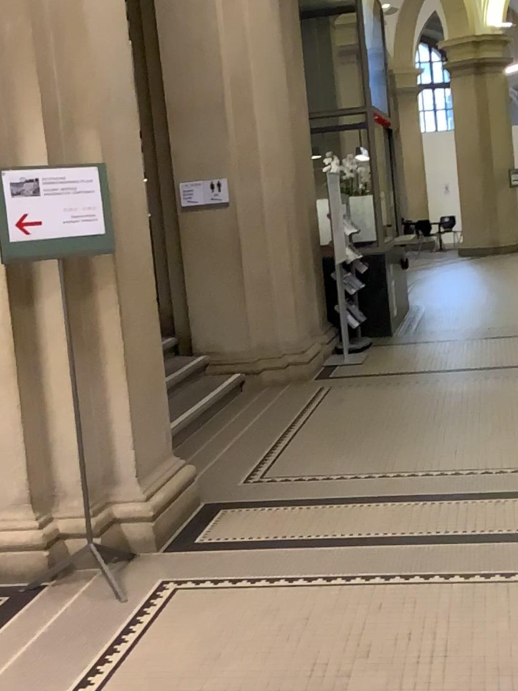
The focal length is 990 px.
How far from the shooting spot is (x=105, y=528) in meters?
4.75

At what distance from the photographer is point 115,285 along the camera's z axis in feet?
15.5

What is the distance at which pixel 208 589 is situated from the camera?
413cm

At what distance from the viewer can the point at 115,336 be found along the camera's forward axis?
4.68 meters

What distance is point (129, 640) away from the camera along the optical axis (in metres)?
3.75

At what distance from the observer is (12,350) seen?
4553mm

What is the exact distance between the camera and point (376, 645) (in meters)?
3.49

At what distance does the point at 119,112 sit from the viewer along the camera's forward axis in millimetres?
4820

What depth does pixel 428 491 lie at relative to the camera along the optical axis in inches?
195
